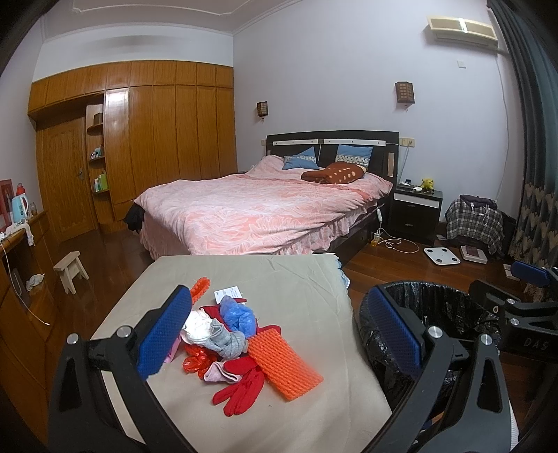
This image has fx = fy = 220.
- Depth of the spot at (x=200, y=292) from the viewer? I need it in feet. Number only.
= 1.1
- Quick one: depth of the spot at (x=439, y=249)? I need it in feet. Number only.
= 5.0
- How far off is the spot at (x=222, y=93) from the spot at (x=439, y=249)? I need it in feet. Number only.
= 13.0
